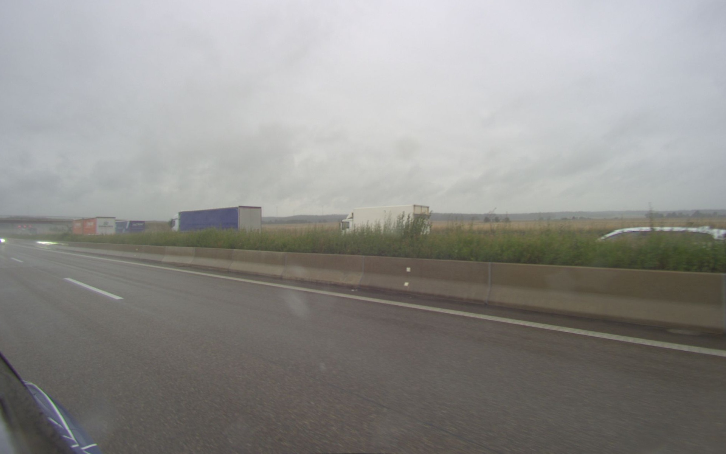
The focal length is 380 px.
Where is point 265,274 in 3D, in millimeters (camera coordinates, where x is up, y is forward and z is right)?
(-1639, 13089, -3179)

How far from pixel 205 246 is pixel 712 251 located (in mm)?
16532

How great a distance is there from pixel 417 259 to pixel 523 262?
236 cm

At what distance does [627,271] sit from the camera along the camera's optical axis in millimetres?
6216

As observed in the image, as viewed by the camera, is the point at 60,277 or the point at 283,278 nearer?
the point at 283,278

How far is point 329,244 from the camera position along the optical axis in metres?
11.8

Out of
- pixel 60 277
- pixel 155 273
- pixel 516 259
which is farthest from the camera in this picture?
pixel 155 273

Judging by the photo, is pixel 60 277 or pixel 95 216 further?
pixel 95 216

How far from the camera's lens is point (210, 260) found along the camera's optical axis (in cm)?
1613

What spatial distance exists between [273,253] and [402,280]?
560cm

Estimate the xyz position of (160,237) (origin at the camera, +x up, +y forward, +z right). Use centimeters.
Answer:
(-63, 2163, -1126)

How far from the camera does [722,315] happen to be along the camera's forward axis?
5368 millimetres

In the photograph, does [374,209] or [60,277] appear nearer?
[60,277]

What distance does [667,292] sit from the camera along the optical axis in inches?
229

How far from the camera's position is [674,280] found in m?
5.80

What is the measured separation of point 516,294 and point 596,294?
1.33m

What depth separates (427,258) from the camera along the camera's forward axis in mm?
8983

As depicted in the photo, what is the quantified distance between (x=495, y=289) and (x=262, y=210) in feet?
102

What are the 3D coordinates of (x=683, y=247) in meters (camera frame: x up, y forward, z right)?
(-0.35, 6.12, 5.28)

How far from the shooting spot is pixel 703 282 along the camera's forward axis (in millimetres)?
5584

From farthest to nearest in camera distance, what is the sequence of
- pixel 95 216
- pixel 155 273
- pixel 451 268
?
pixel 95 216 → pixel 155 273 → pixel 451 268

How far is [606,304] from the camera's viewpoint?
6.33 meters

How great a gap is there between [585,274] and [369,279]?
196 inches
